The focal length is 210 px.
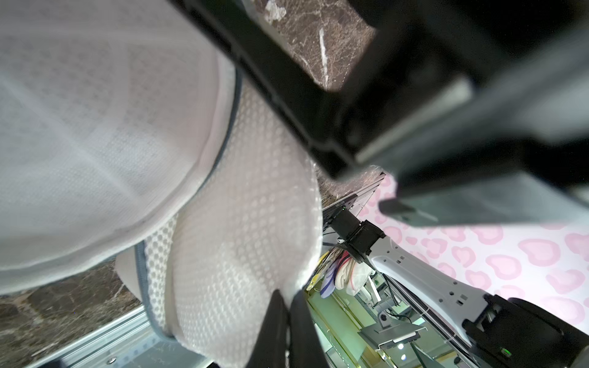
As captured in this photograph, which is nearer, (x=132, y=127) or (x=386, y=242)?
(x=132, y=127)

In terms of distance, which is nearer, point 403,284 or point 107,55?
point 107,55

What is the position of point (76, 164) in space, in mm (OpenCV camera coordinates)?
(-98, -8, 96)

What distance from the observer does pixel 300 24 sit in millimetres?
151

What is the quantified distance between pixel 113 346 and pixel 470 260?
0.861m

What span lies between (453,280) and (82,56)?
523 millimetres

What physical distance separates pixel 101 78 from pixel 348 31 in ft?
0.617

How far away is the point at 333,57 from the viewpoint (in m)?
0.194

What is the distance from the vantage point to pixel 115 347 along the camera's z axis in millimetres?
250

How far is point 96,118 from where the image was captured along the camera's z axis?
0.308 feet

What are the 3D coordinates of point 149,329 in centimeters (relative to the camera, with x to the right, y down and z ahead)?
(-18.6, 18.5, 27.7)

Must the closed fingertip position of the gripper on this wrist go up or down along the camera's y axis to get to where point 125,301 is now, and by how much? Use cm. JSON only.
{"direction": "down", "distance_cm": 6.4}

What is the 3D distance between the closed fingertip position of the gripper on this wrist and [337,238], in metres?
0.509

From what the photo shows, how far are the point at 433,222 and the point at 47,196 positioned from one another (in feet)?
0.536

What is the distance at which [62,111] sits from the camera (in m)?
0.088

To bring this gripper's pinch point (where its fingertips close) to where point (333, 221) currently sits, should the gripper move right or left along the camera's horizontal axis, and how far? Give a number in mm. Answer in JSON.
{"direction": "right", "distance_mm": 120}

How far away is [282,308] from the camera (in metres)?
0.079

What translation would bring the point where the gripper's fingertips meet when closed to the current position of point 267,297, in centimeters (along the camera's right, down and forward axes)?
(-0.9, -0.1, 0.1)

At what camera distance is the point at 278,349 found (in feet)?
0.202

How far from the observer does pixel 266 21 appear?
0.134 m

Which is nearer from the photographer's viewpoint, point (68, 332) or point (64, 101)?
point (64, 101)

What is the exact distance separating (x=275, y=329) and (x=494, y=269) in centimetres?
81.9

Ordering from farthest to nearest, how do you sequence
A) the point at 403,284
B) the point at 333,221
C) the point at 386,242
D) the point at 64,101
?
the point at 333,221
the point at 386,242
the point at 403,284
the point at 64,101

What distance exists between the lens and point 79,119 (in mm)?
91

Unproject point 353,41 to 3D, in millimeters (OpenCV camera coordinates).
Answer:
(64, -129, 199)

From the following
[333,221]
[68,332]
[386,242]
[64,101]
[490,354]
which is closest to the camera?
[64,101]

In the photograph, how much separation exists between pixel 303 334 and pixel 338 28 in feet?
0.677
